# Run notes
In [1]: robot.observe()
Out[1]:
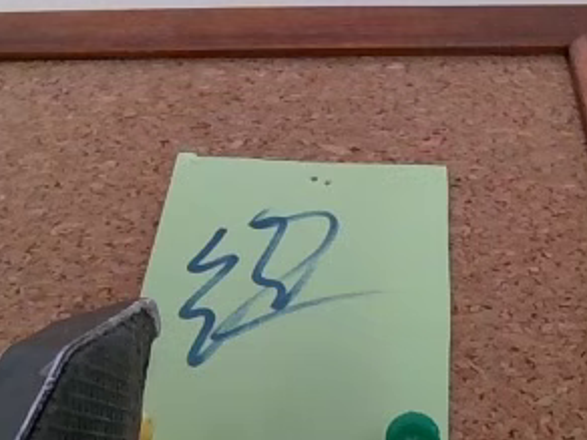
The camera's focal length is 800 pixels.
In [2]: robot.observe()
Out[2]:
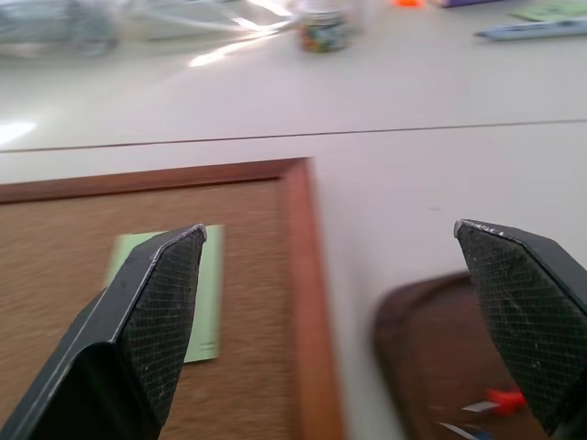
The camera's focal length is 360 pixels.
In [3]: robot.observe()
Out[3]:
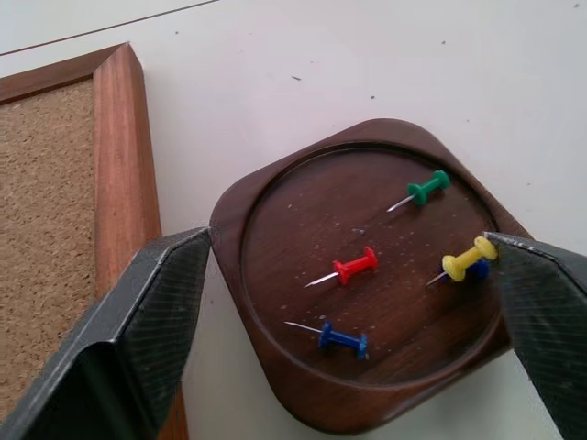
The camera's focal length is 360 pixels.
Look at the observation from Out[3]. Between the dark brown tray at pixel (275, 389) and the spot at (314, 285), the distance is 34mm.
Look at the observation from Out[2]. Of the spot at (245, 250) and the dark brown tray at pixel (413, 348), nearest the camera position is the dark brown tray at pixel (413, 348).
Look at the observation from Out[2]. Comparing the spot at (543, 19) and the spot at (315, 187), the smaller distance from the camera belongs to the spot at (315, 187).
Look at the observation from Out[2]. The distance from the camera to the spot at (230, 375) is 141mm.
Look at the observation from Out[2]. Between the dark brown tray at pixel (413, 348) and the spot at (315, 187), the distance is 112mm.
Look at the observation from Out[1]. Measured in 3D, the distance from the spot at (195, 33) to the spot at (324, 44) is 32mm.
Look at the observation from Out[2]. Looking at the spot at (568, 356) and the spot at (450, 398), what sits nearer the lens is the spot at (568, 356).
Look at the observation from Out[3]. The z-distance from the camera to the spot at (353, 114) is 160mm.
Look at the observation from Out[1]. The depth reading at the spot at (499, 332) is 133mm.
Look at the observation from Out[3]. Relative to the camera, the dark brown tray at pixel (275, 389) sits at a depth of 102mm.
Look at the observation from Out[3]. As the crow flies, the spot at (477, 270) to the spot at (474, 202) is 28mm.
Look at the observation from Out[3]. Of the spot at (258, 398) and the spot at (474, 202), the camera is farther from the spot at (474, 202).
